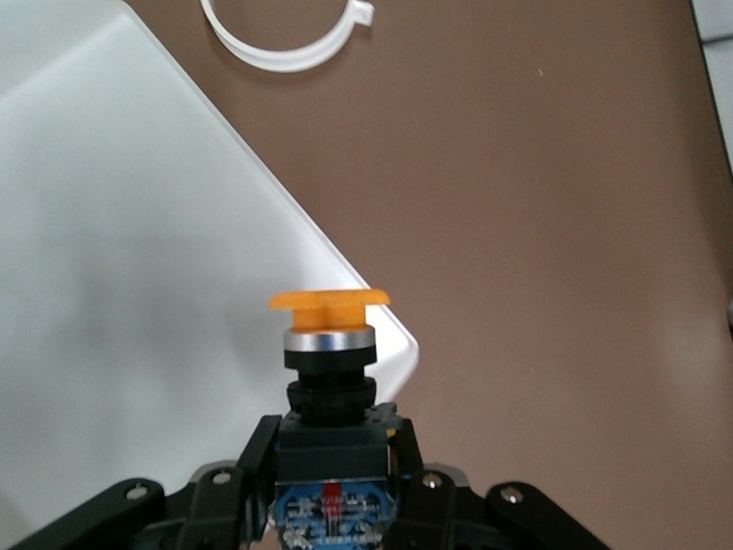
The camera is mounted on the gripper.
The estimated depth of the surface at (246, 138) from the camera is 18.7 inches.
From where the picture was taken, the button at (328, 336) is about 5.2 inches away.
Looking through the camera, the surface at (267, 449) is about 5.3 inches away.
The camera sees the surface at (518, 415) at a depth of 18.5 inches.
From where the picture was taken, the surface at (62, 388) is about 9.3 inches away.
From the camera's viewpoint, the closer of the surface at (15, 206) and the surface at (578, 496) is the surface at (15, 206).
The surface at (672, 361) lies at roughly 19.3 inches from the camera.
